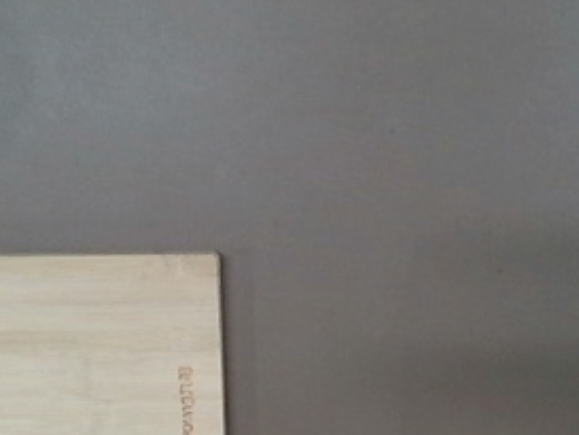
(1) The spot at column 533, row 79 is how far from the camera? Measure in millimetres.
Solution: I'd estimate 588 millimetres.
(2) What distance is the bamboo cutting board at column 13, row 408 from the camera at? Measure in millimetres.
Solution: The camera is 614 millimetres from the bamboo cutting board at column 13, row 408.
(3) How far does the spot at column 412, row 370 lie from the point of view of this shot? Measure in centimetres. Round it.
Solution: Its depth is about 61 centimetres.
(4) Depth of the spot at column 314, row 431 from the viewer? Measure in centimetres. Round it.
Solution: Around 62 centimetres.
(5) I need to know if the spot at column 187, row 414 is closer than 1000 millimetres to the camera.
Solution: Yes
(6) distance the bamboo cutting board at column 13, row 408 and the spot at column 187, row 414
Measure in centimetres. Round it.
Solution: Somewhere around 13 centimetres.
